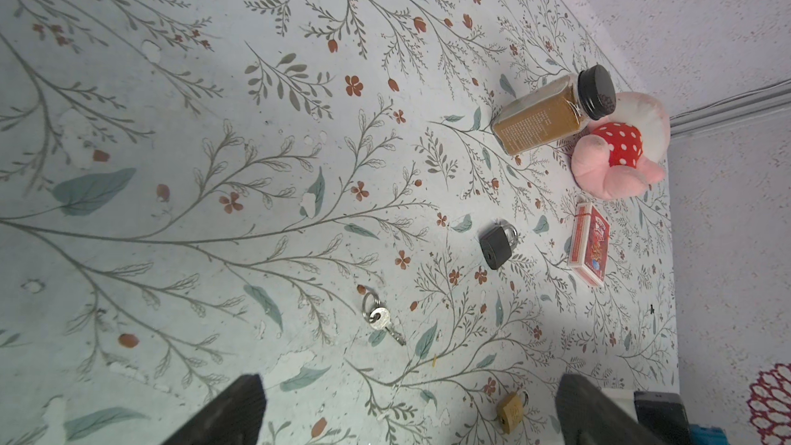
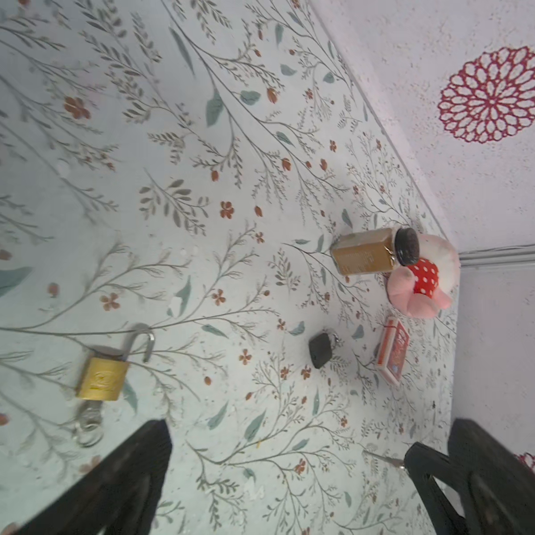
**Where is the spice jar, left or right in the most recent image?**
right

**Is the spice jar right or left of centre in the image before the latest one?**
right

